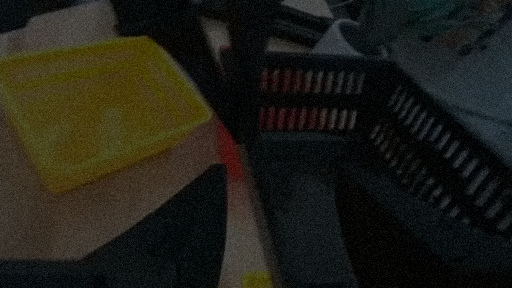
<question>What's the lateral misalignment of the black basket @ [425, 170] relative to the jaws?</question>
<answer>right: 90 mm</answer>
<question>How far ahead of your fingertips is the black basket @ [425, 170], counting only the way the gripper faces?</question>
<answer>approximately 103 mm</answer>
